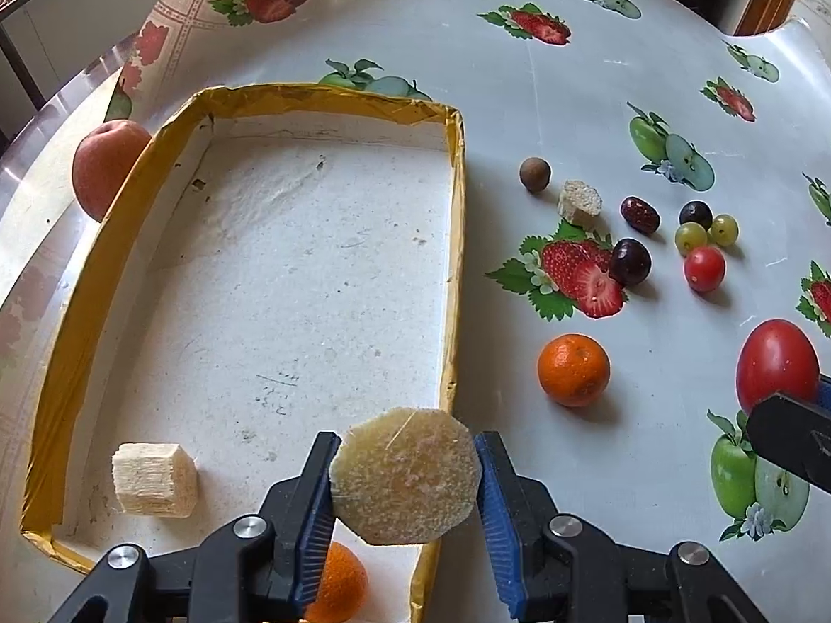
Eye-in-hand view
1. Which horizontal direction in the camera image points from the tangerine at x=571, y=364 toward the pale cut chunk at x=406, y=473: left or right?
Left.
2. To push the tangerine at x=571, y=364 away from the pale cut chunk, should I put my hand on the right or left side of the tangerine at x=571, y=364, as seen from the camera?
Left.
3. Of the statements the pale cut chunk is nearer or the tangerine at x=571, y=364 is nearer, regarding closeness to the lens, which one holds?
The pale cut chunk is nearer.
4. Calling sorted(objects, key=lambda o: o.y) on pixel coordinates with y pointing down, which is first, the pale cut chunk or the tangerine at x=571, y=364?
The tangerine.
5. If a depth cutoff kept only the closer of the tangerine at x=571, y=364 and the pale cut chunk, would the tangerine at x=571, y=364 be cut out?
Yes.
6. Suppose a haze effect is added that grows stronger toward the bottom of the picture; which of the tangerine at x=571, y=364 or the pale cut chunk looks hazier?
The pale cut chunk.
